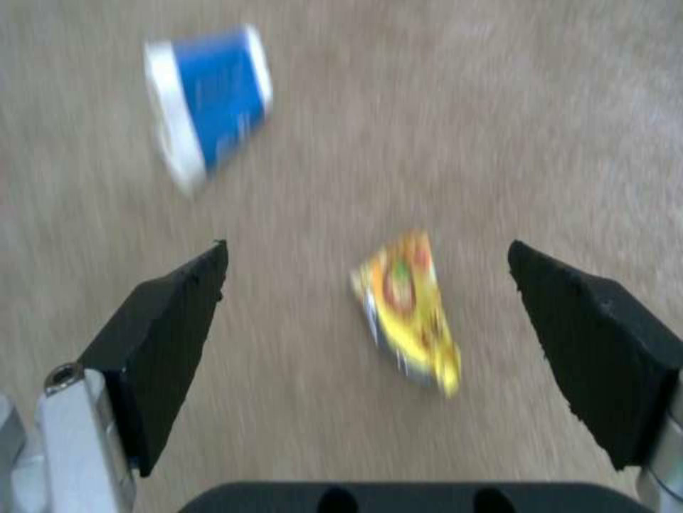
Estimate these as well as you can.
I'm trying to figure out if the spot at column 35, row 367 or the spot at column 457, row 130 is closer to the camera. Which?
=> The spot at column 35, row 367
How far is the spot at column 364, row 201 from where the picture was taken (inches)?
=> 13.9 inches
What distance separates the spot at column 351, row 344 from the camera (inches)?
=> 12.0 inches
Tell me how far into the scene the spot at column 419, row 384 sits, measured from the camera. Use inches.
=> 11.6 inches
